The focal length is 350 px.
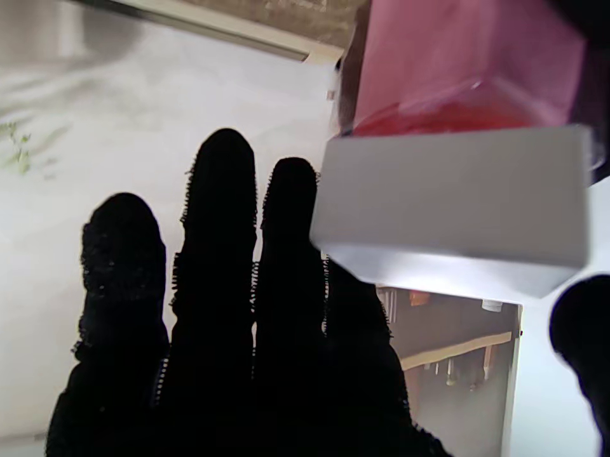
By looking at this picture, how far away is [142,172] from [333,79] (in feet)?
1.370

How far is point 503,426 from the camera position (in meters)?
1.067

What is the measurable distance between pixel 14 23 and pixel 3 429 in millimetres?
570

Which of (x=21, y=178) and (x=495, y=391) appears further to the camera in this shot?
(x=495, y=391)

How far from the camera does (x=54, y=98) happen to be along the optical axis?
1.551ft

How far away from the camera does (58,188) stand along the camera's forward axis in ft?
1.598

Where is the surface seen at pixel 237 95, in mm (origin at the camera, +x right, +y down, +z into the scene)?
(-121, -236, 609)

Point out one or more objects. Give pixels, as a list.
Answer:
- cap (450, 203)

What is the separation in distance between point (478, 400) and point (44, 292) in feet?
3.506

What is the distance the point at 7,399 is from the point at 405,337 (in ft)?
2.409

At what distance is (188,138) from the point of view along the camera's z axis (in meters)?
0.574

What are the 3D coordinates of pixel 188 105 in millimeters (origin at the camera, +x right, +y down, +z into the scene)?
(-195, -206, 569)

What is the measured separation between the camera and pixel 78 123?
492 mm

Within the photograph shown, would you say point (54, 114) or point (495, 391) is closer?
point (54, 114)

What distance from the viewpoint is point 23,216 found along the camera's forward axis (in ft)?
1.536

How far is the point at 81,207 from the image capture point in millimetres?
504

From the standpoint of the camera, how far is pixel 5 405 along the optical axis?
46.9 cm
